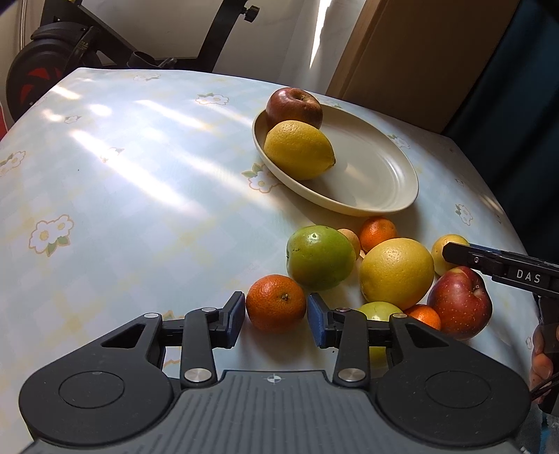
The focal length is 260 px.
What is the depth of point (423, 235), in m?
0.268
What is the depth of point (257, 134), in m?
0.250
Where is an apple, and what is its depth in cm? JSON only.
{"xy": [288, 103], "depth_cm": 23.7}
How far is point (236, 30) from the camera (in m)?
0.752
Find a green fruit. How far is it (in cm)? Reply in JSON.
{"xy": [321, 256], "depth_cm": 15.8}
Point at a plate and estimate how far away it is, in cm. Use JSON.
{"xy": [373, 178], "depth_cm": 28.8}
